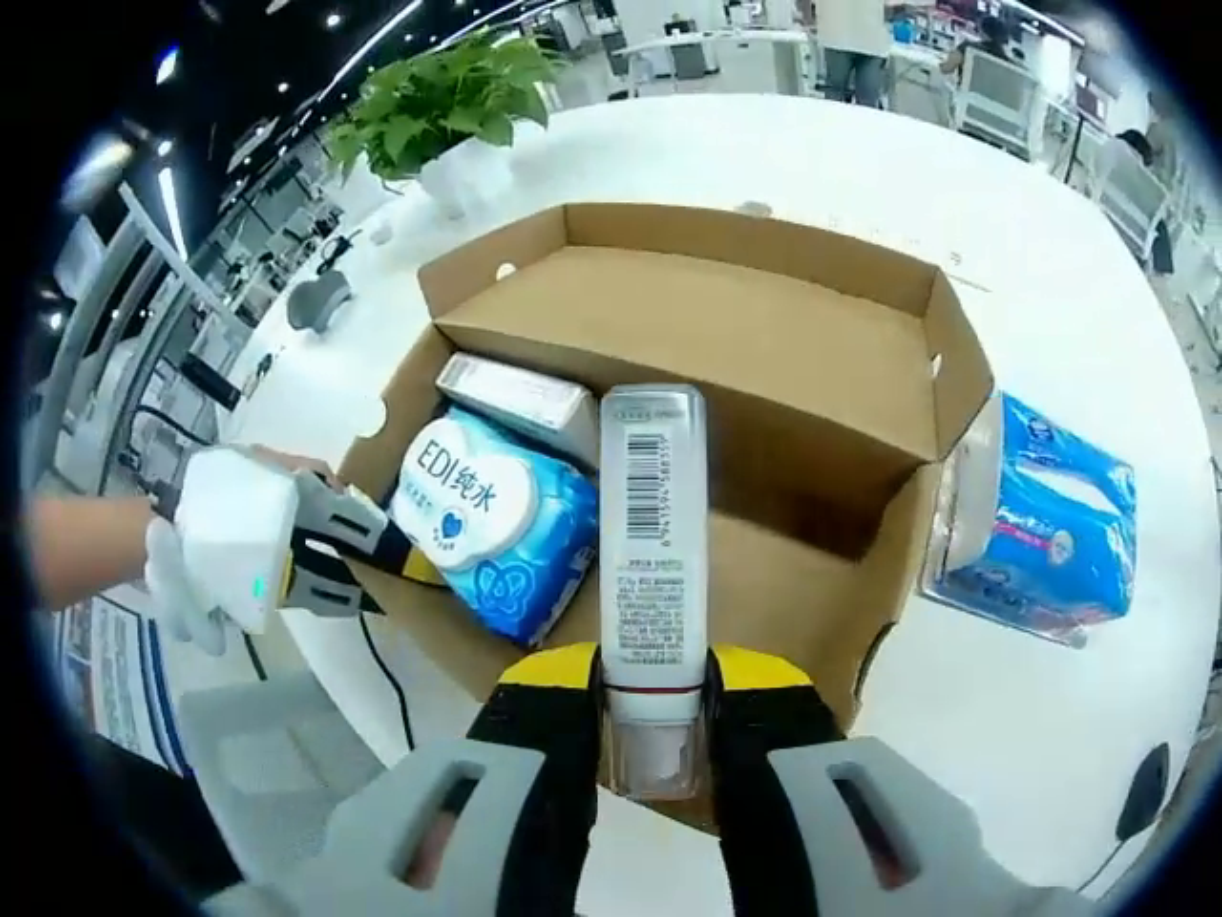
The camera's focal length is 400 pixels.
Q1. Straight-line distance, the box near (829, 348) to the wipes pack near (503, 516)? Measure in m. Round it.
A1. Roughly 0.18 m.

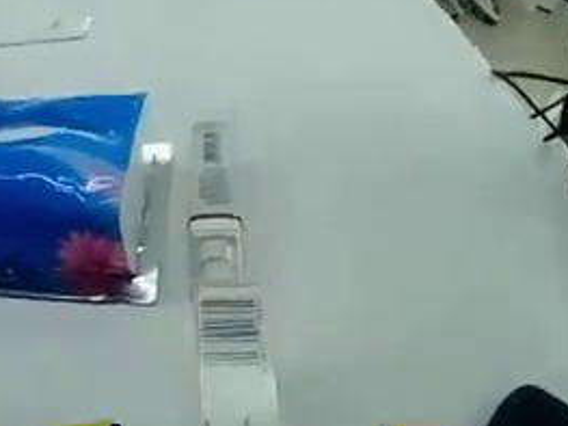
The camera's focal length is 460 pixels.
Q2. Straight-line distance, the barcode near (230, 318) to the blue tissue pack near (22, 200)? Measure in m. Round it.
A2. Roughly 0.12 m.

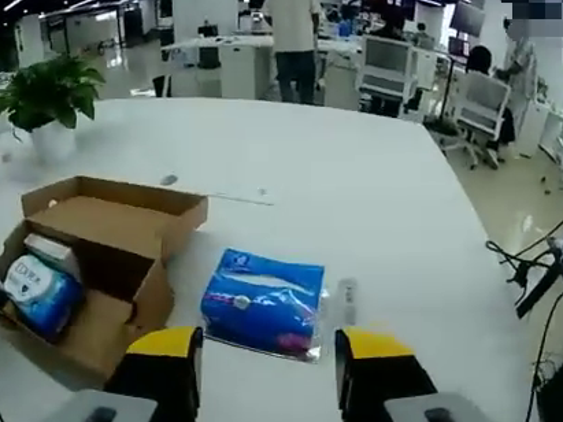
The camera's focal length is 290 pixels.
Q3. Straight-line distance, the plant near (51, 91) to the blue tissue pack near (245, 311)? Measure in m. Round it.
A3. Roughly 0.76 m.

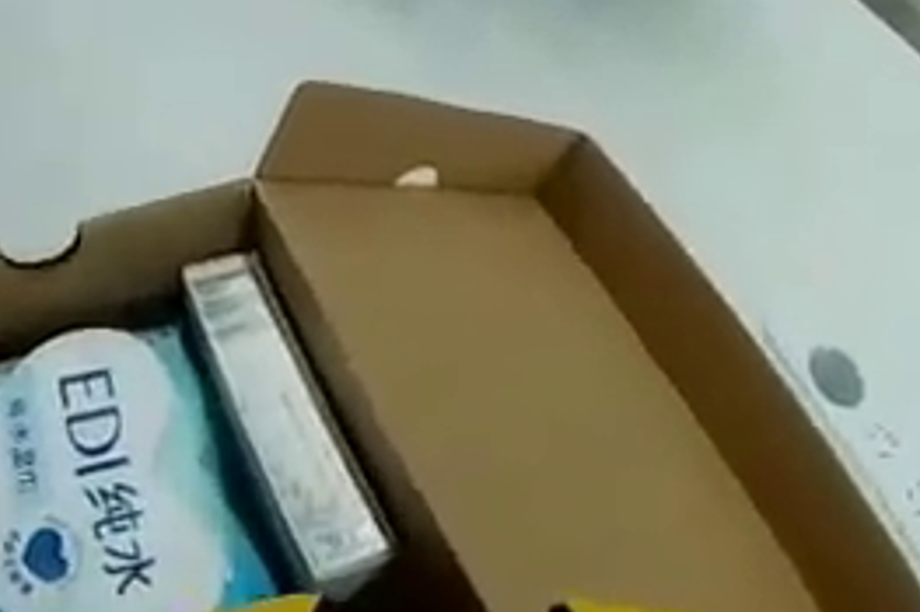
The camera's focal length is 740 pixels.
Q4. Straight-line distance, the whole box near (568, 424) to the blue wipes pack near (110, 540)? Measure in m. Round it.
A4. Roughly 0.15 m.

